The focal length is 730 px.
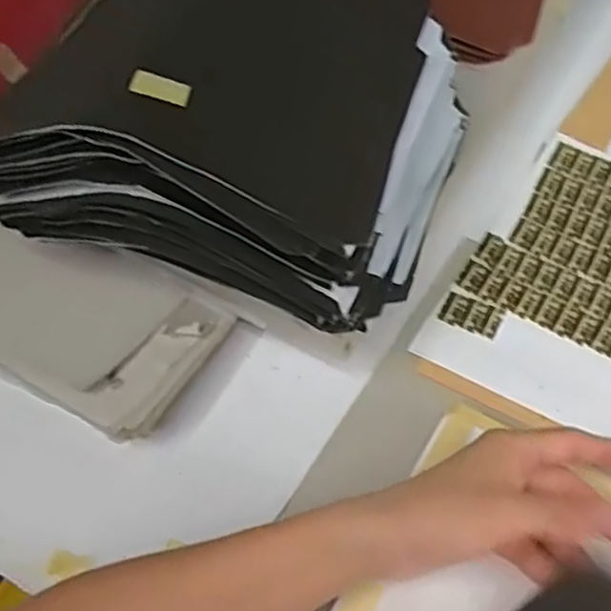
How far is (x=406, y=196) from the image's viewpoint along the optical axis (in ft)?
1.520

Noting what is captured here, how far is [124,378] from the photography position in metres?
0.477

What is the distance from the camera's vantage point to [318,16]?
477 mm

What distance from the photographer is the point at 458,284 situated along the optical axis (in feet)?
1.722

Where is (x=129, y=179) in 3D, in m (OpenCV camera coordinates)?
(-0.089, -0.065, 0.401)

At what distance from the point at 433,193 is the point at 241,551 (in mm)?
255

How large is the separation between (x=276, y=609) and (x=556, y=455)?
171 millimetres

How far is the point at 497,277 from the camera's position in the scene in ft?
1.724

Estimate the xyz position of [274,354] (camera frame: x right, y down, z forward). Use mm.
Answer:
(-19, 34, 515)

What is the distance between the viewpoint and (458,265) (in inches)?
21.00

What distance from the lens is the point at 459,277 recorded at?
20.76 inches

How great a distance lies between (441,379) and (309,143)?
0.594ft

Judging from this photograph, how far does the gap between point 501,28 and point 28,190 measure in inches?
14.43

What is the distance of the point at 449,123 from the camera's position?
0.494 meters

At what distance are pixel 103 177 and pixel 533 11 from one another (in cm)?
37.5

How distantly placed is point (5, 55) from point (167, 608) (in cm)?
39.7

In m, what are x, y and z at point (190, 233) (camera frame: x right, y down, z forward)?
(-0.062, -0.040, 0.423)

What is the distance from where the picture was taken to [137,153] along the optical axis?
14.67 inches
